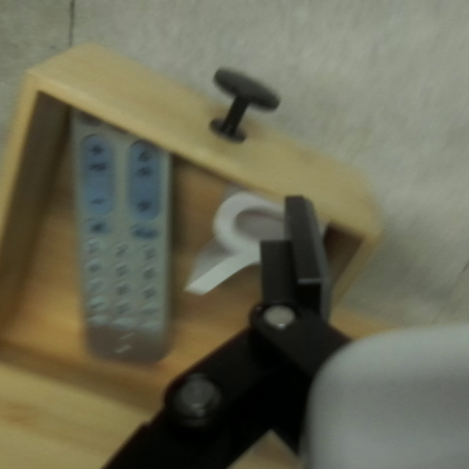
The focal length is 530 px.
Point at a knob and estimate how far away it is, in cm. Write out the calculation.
Pixel: (246, 90)
Opposite edges: (223, 135), (252, 78)
Size in the image = √((252 - 223)² + (135 - 78)²) = 64 px
Real size ≈ 2.8 cm
Depth = focal length × real size / size in the image = 530 × 2.8 / 64 = 23.2 cm
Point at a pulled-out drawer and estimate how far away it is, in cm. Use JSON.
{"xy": [134, 102], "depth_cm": 22.5}
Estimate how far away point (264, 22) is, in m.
0.33
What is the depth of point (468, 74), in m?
0.33
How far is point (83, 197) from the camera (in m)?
0.27
